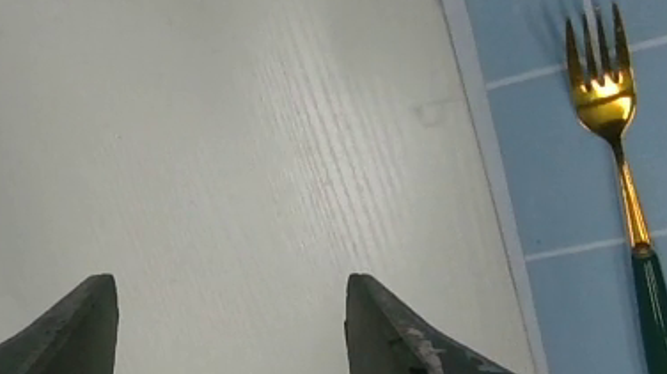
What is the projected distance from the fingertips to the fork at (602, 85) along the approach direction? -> Approximately 0.132 m.
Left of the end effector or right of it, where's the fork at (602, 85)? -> For the fork at (602, 85), it's right.
